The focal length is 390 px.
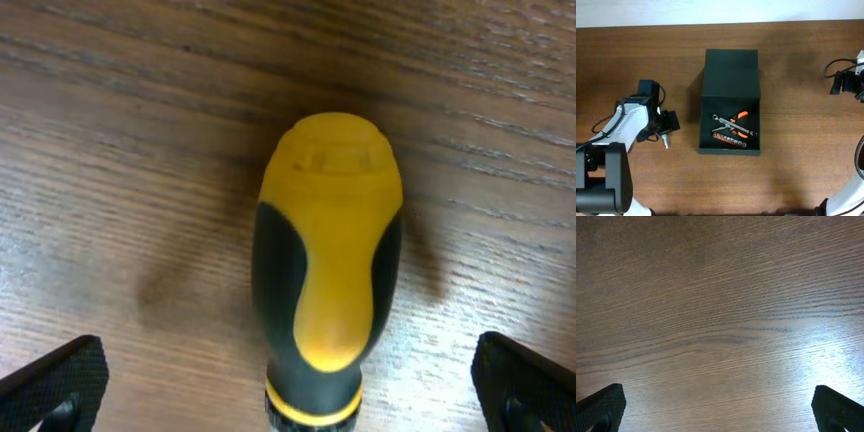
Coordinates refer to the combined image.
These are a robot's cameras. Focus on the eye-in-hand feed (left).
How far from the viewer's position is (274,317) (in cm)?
7.5

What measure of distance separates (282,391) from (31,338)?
0.242 ft

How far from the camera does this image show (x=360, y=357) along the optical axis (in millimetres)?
77

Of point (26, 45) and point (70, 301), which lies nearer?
point (26, 45)

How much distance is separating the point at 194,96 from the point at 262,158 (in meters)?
0.020

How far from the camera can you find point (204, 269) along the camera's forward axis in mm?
102

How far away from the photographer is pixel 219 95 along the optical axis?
0.284 ft

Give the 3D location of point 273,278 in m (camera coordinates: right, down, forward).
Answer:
(-0.003, 0.012, 0.072)

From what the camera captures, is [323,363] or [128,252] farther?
[128,252]

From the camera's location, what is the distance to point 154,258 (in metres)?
0.101

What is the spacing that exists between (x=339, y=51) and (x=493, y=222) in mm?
58

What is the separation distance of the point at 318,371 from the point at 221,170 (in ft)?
0.162

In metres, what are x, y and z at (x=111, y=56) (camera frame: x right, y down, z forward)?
(-0.038, -0.034, 0.083)

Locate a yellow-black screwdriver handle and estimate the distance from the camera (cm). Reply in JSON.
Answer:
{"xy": [327, 264], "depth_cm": 6.7}

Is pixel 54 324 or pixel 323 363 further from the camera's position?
pixel 54 324

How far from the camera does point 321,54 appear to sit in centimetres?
8.4

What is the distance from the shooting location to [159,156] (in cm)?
9.1

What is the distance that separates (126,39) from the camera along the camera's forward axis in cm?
8.2
